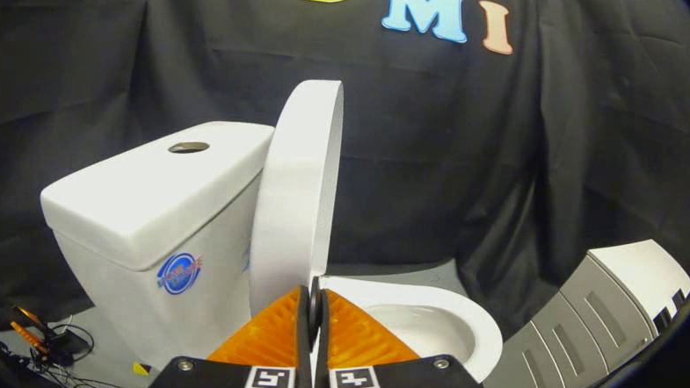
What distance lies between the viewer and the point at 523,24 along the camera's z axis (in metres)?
0.96

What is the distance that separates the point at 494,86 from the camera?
41.96 inches

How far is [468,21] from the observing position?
94.5cm

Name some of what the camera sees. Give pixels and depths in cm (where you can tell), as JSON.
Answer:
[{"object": "white ceramic tank", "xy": [162, 196]}, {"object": "open white bowl", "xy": [443, 323], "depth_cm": 50.8}, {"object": "white oval plastic toilet lid", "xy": [301, 187]}]

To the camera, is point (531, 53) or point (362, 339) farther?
point (531, 53)

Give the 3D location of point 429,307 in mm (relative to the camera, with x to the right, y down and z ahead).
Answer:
(166, 254, 504)

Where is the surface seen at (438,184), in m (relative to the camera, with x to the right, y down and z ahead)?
(0.398, -0.040, 1.187)

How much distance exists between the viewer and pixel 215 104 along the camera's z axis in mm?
925

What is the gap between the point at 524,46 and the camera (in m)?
1.00

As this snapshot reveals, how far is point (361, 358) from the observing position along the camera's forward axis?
0.277 feet

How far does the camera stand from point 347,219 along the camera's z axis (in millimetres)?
1180

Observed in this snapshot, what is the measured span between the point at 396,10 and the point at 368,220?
997 mm

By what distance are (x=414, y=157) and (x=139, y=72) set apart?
1137 millimetres

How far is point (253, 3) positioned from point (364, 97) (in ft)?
1.96

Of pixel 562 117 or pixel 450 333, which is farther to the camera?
pixel 562 117

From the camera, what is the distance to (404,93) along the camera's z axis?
1022 mm

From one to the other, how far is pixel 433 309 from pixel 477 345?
0.13m

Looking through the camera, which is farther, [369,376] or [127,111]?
[127,111]
